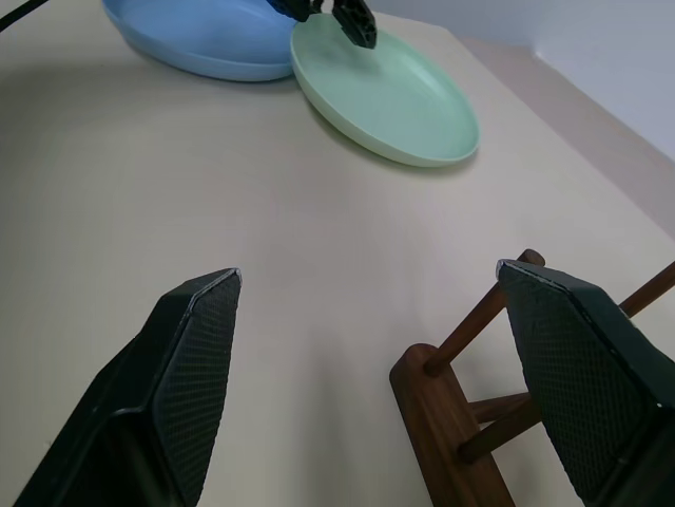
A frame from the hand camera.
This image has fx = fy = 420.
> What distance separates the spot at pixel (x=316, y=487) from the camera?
About 16 centimeters
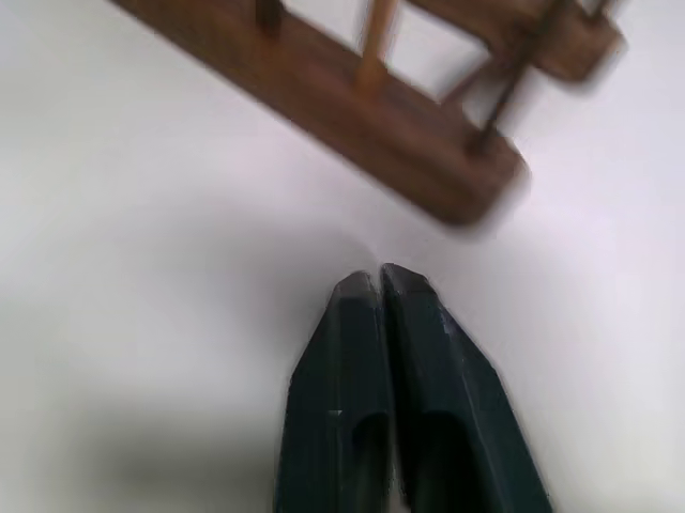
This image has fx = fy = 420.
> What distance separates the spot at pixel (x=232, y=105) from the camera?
About 14 centimeters
